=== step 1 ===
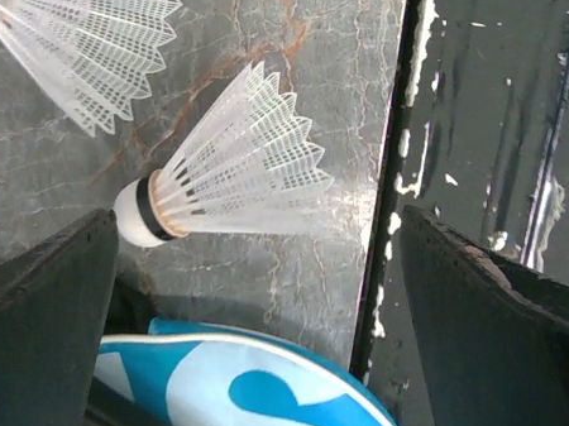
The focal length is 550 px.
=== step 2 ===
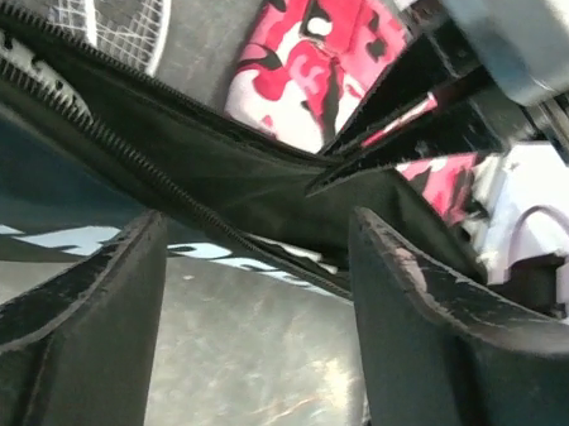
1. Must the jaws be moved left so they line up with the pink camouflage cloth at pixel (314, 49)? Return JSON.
{"value": false}
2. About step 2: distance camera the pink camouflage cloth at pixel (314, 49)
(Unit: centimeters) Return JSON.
{"value_cm": 52.2}
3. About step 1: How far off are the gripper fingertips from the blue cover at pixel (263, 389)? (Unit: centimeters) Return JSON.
{"value_cm": 10.7}
